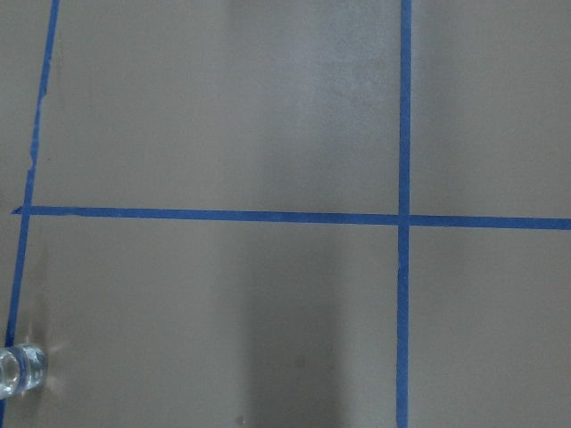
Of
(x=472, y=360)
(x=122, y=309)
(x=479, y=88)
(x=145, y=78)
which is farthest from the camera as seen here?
(x=145, y=78)

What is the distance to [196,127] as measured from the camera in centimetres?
43.3

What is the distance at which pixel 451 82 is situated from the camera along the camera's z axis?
39.8 cm

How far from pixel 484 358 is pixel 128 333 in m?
0.337

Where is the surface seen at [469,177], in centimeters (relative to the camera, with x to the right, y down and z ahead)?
(17.0, -3.2, 38.3)

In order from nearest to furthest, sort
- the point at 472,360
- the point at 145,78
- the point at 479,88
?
the point at 472,360
the point at 479,88
the point at 145,78

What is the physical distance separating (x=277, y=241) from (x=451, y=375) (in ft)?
0.644

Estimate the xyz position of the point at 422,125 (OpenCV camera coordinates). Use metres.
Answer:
(0.131, -0.084, 0.396)

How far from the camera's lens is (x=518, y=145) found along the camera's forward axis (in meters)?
0.380

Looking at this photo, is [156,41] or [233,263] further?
[156,41]

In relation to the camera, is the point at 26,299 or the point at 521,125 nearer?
the point at 521,125

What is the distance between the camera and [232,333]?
398mm

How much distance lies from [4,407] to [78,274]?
15.8 cm

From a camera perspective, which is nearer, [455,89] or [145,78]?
[455,89]

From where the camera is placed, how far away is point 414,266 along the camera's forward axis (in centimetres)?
38.0

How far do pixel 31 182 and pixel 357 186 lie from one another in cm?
35.5

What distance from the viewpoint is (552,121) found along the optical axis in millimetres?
378

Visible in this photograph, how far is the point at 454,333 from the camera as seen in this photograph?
36.7 centimetres

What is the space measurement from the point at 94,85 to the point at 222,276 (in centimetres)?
26.1

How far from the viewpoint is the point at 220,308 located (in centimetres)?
40.3

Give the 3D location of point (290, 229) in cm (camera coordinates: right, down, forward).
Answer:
(0.4, 1.7, 40.3)

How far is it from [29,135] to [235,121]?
0.240 metres

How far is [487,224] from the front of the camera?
375 mm
